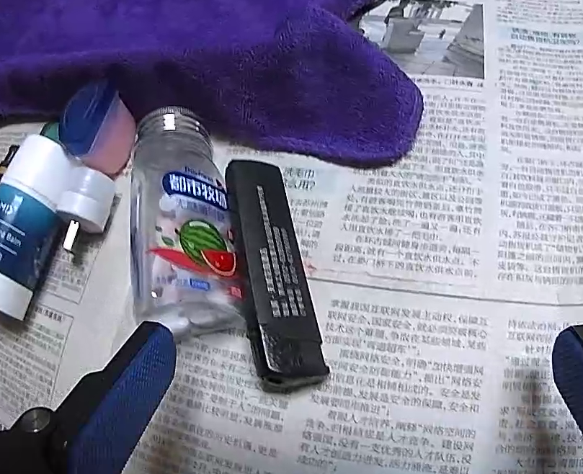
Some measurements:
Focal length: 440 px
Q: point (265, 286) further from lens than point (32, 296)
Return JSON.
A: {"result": false}
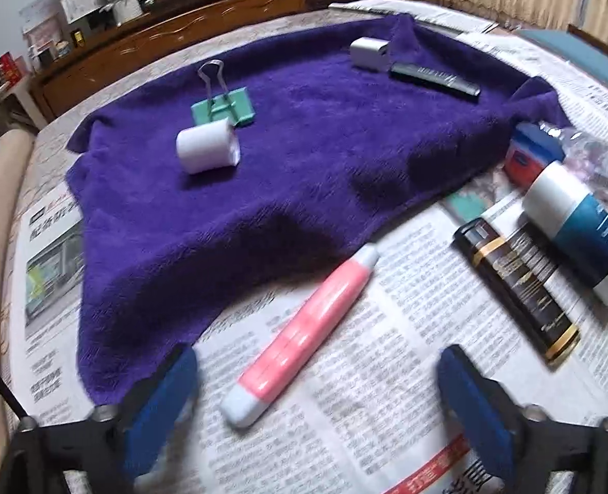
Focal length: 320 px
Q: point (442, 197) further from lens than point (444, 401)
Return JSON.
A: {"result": true}
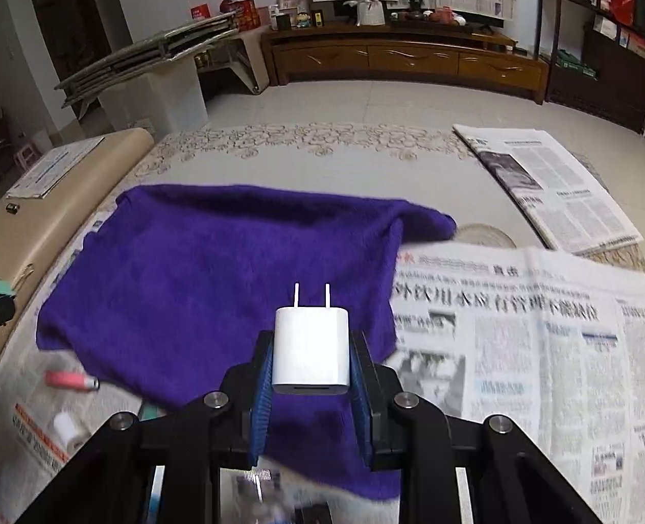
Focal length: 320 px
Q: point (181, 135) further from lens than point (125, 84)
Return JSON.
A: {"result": false}
